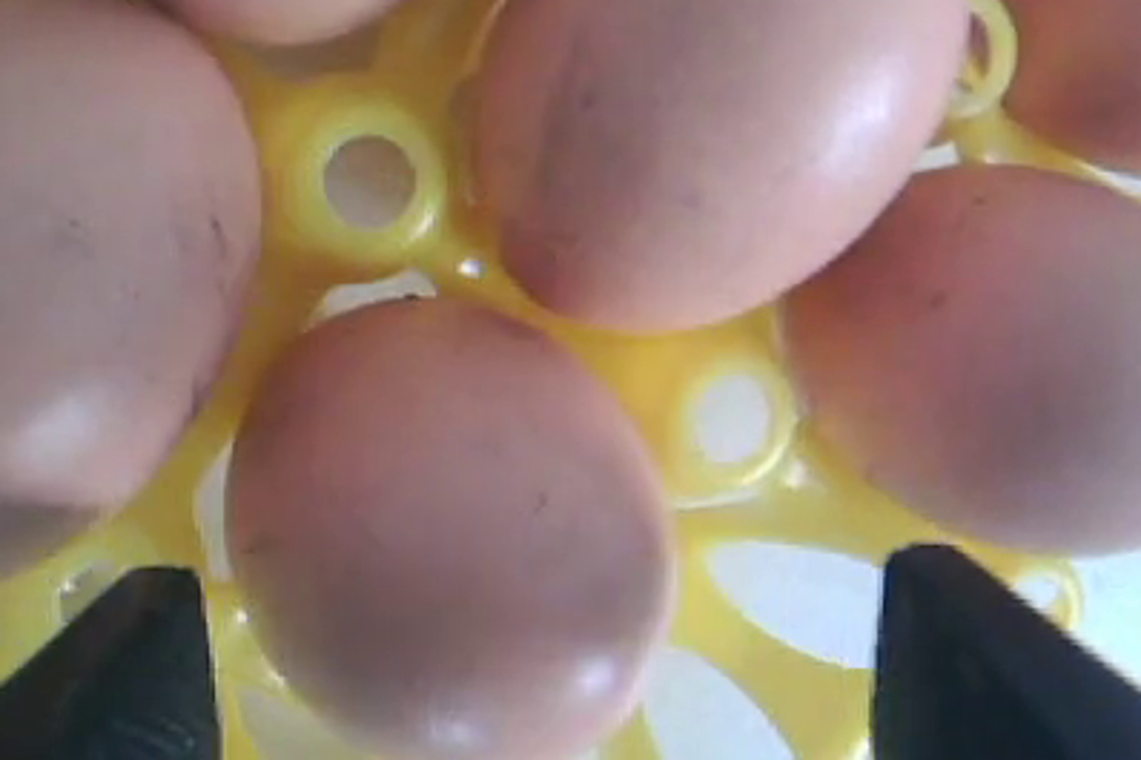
Test: the brown egg near (x=448, y=511) width greater than 80mm? Return a boolean.
false
Work out how far the brown egg near (x=448, y=511) is from the camera's viewpoint.
approximately 119mm
